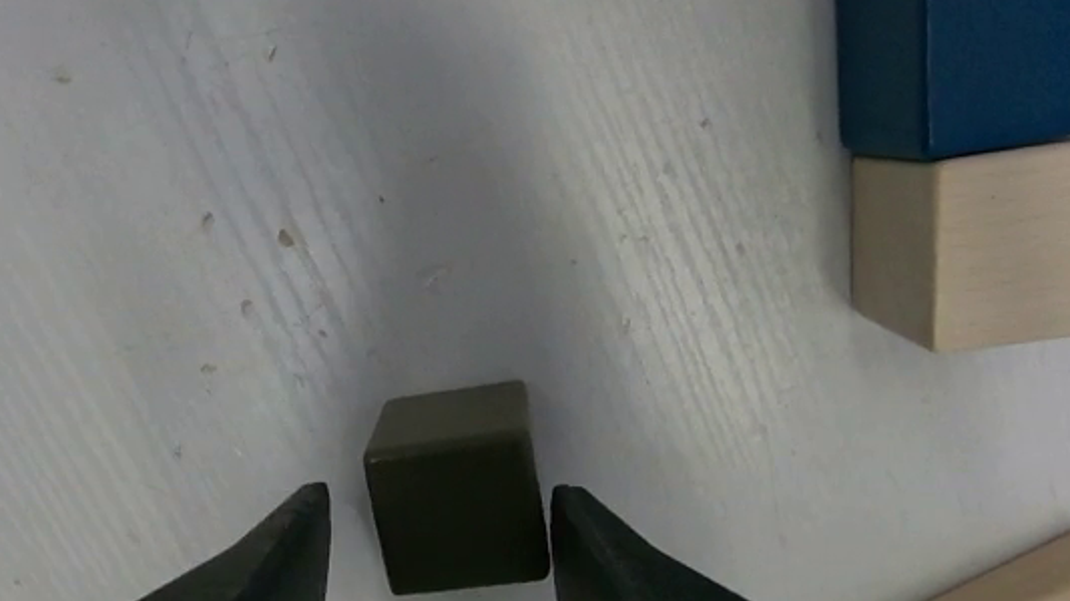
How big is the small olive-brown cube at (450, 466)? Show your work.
True size ≈ 3.5 cm
Edge pixels: (440, 392), (467, 585)
Size in pixels = sqrt((467 - 440)^2 + (585 - 392)^2) = 195 px
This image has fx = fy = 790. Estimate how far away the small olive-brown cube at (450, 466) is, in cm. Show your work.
Distance = focal length * true size / size in pixels = 790 * 3.5 / 195 = 14.2 cm
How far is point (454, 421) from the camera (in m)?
0.136
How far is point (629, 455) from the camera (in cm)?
15.2
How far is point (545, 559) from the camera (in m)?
0.134
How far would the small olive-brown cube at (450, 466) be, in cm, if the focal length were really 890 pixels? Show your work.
Distance = focal length * true size / size in pixels = 890 * 3.5 / 195 = 16.0 cm
